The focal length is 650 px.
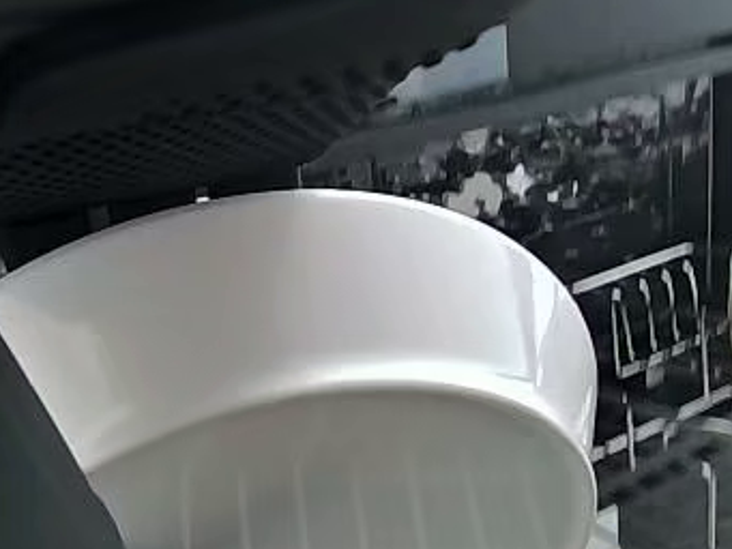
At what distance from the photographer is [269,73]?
0.07 meters

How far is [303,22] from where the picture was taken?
6.3 centimetres

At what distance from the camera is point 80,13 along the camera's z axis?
51mm

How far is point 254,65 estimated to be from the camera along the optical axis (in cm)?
7.1

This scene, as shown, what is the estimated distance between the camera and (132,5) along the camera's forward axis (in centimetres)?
5.2

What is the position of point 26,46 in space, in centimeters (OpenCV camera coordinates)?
(-2.8, -1.9, 5.1)

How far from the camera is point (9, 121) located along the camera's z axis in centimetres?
5.7

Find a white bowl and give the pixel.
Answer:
(346, 472)

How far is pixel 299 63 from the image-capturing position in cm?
7.4

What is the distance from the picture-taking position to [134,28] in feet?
0.18
